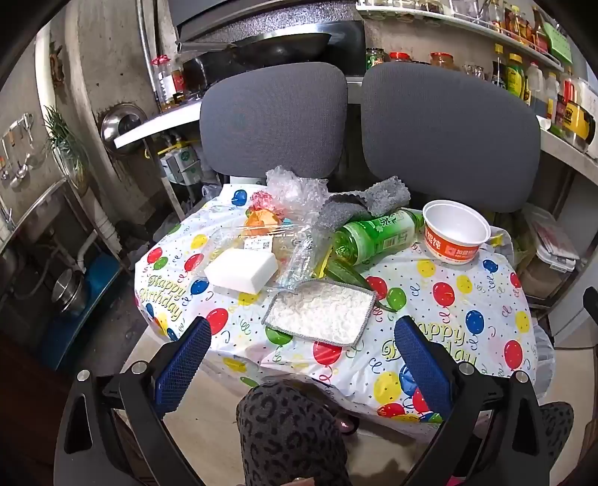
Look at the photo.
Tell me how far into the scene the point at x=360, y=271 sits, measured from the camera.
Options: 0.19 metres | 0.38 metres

0.38 metres

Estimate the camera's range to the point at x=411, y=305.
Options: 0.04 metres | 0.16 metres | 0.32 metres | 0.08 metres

0.32 metres

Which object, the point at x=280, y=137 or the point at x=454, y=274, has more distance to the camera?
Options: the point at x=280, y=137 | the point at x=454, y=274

the point at x=280, y=137

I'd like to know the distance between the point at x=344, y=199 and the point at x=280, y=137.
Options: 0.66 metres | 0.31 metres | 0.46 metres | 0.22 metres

0.22 metres

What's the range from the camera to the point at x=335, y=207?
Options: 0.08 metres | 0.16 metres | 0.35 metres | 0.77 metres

0.35 metres

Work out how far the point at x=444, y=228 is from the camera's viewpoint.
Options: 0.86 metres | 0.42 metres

0.42 metres

